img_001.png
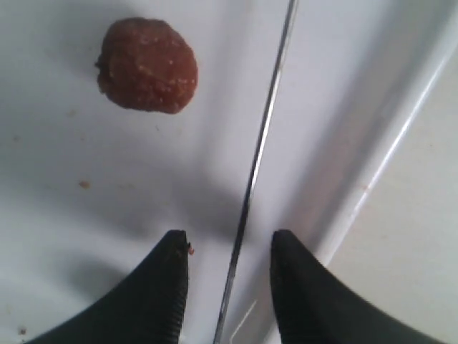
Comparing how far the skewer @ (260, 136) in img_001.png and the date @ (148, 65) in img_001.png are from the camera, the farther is the skewer.
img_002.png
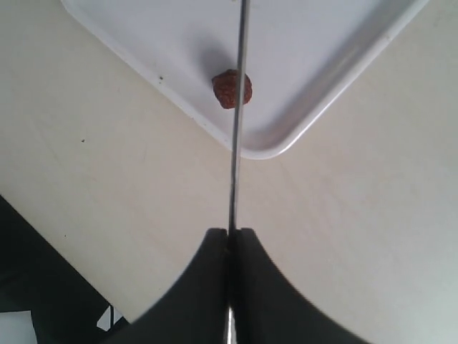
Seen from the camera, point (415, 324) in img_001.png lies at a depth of 0.14 meters.
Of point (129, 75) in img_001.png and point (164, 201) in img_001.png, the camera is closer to point (129, 75) in img_001.png.
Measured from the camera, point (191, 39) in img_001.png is 0.11 meters away.
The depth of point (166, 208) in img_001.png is 0.13 meters.
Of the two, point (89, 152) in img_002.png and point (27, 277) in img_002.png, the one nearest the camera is point (89, 152) in img_002.png.
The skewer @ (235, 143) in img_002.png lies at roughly 0.24 meters from the camera.
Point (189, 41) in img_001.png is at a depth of 0.11 meters.
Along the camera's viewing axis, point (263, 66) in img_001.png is 0.11 meters out.
